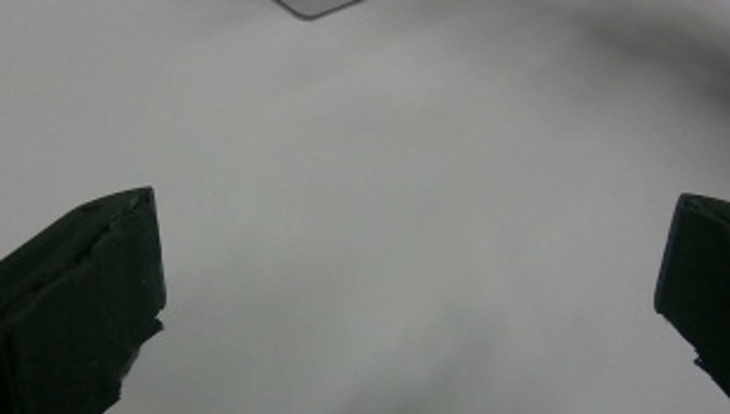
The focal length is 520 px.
The distance from the camera to pixel (457, 58) is 29.2 centimeters.
The z-distance from the camera to pixel (115, 212) is 7.8 centimeters.
Comparing pixel (640, 398) and pixel (281, 139), the more distant object is pixel (281, 139).
The depth of pixel (464, 324) is 18.3 centimeters.
